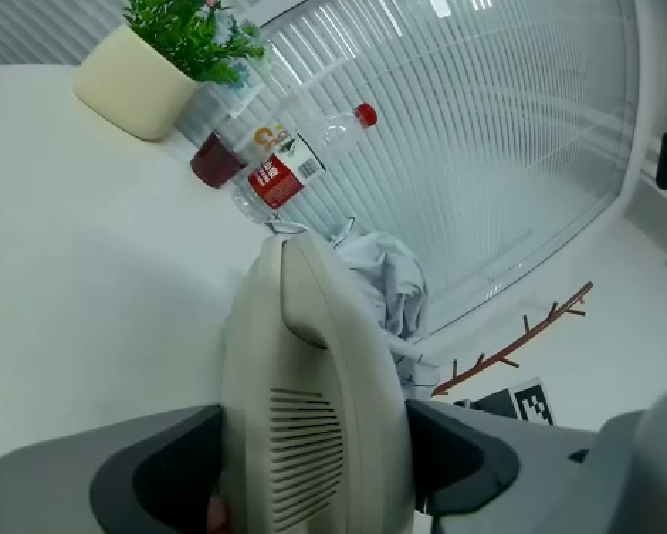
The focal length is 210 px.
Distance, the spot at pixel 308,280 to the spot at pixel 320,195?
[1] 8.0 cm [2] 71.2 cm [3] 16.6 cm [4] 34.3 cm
4

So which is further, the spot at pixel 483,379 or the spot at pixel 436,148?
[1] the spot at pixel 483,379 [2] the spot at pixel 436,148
1

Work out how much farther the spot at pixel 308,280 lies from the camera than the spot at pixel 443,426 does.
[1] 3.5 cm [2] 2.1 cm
1

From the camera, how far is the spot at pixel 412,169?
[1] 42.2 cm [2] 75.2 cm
1

